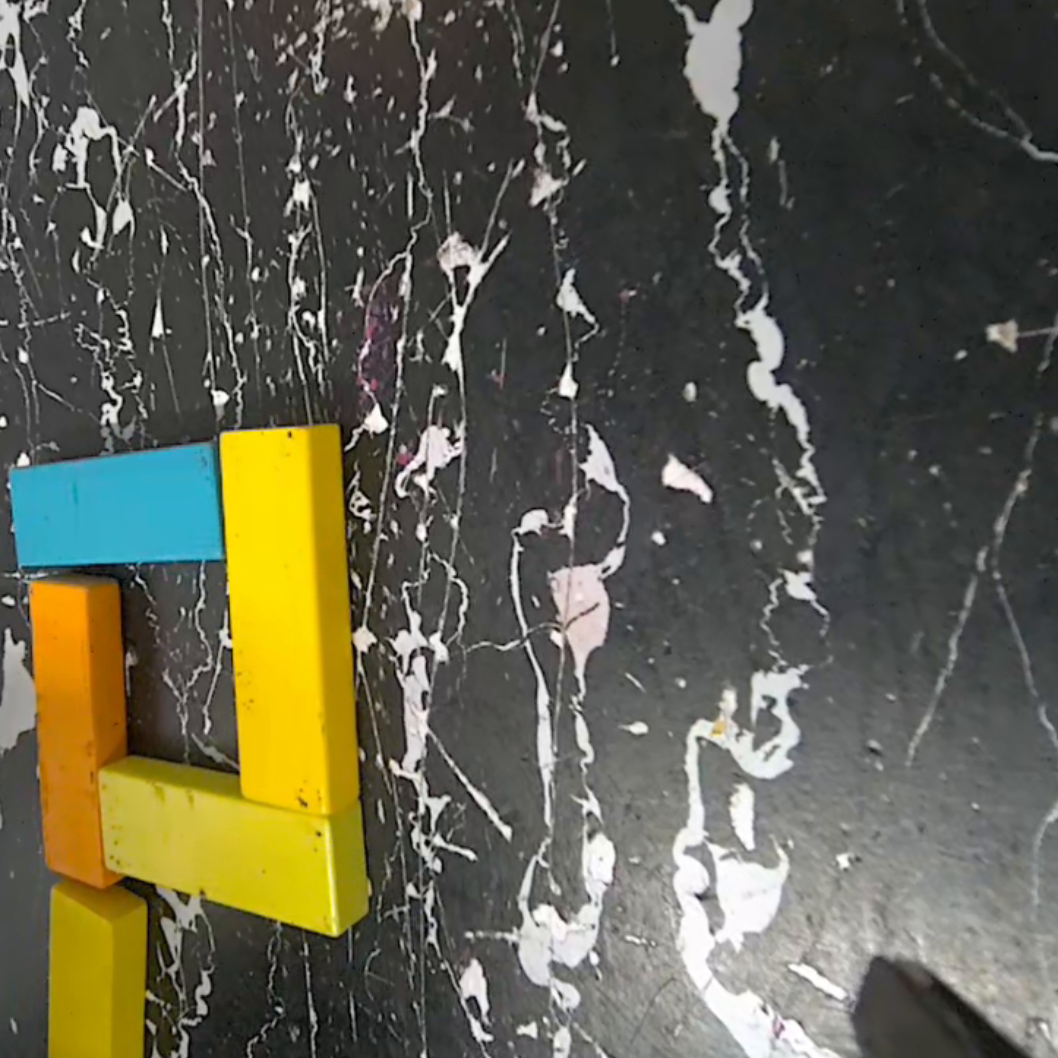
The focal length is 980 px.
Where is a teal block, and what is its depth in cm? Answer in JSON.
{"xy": [141, 504], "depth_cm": 27.5}
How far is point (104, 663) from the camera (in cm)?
29.8
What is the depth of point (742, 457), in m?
0.19
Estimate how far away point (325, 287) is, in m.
0.25
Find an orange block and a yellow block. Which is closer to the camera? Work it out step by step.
Orange block: pixel (72, 602), depth ≈ 29.6 cm
Yellow block: pixel (277, 864), depth ≈ 25.4 cm
Compare the depths: 25.4 < 29.6
Answer: yellow block
